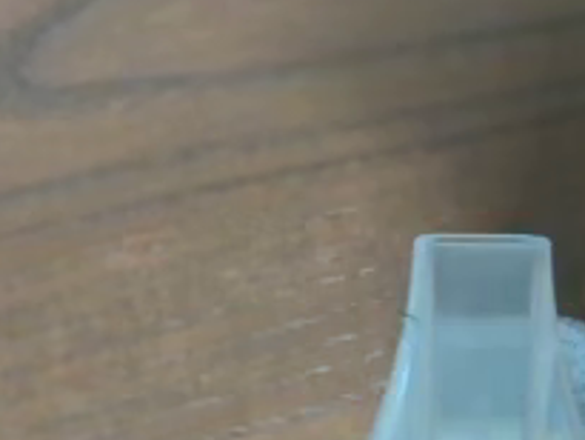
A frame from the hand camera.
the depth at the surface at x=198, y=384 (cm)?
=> 26.0 centimeters
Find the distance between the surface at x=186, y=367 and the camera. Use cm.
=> 26.2 centimeters
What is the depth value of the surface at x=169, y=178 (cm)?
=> 27.4 centimeters
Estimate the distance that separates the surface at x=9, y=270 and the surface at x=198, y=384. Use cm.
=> 6.4 centimeters
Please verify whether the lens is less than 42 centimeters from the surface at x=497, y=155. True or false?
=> true
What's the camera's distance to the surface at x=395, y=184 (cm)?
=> 25.7 centimeters
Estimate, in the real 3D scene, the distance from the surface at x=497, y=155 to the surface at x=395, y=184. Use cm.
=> 2.9 centimeters
